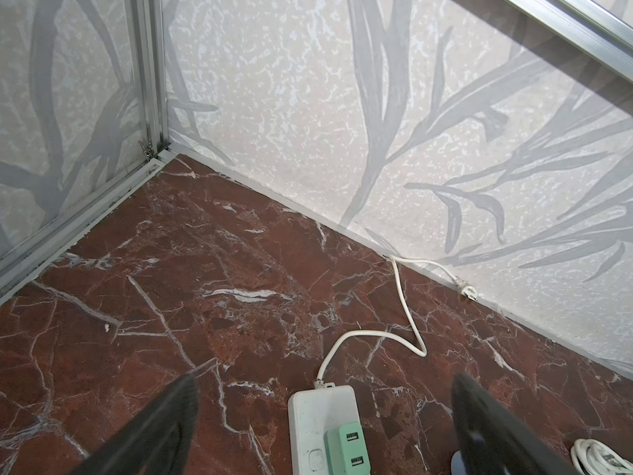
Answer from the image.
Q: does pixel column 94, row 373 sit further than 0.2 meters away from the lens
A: yes
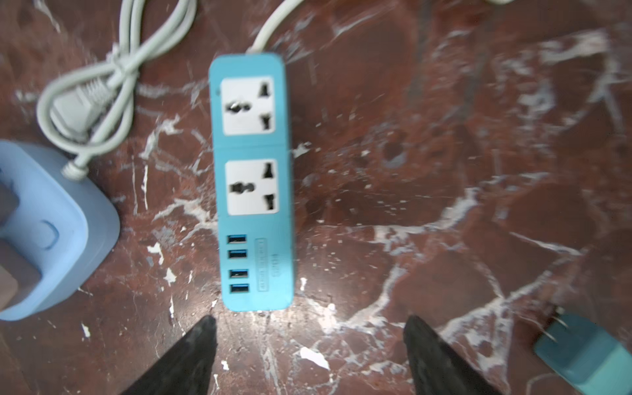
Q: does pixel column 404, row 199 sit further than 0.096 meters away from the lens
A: yes
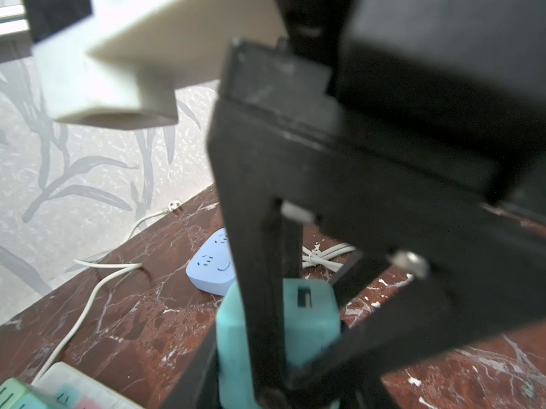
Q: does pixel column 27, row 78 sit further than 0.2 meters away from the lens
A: yes
